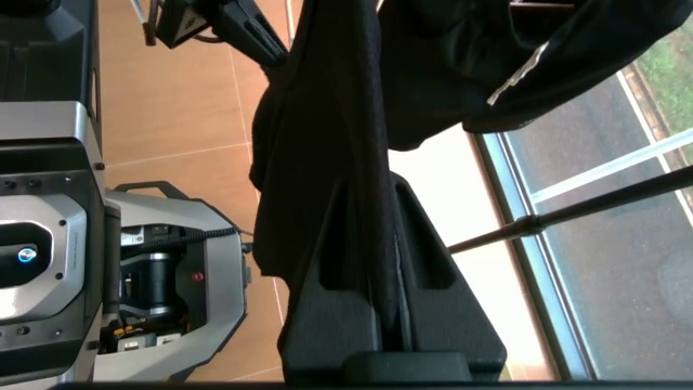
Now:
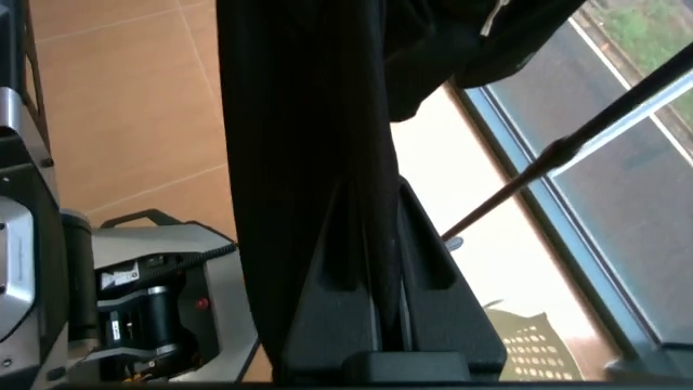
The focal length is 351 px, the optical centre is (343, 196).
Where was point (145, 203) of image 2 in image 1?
[156, 169]
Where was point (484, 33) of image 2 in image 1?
[490, 102]
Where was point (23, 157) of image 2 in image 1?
[84, 163]
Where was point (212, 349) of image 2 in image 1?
[201, 319]
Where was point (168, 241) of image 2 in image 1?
[174, 213]
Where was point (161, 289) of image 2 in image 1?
[162, 256]
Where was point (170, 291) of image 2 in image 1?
[170, 260]
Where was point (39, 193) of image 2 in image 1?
[93, 194]
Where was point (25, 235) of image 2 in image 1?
[80, 231]
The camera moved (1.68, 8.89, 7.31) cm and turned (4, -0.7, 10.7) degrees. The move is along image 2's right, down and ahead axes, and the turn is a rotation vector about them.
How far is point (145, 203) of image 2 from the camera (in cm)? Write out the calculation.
Match in image 1: (156, 169)
Lens distortion: small
With the camera's turn undone = (156, 169) rotated by (-4, 0.7, -10.7) degrees = (162, 228)
Shift in y = 228 - 203 = 25 px
Pixels from centre = 228 - 196 = 32 px
Depth = (focal length * move down - pixels from centre * move ahead) / shift = (351 * 8.89 - 32 * 7.31) / 25 = (3120.39 - 233.92) / 25 = 2886.47 / 25 = 115.5 cm
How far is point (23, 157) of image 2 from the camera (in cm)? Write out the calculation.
Match in image 1: (84, 163)
Lens distortion: small
With the camera's turn undone = (84, 163) rotated by (-4, 0.7, -10.7) degrees = (91, 235)
Shift in y = 235 - 157 = 78 px
Pixels from centre = 235 - 196 = 39 px
Depth = (focal length * move down - pixels from centre * move ahead) / shift = (351 * 8.89 - 39 * 7.31) / 78 = (3120.39 - 285.09) / 78 = 2835.3 / 78 = 36.4 cm
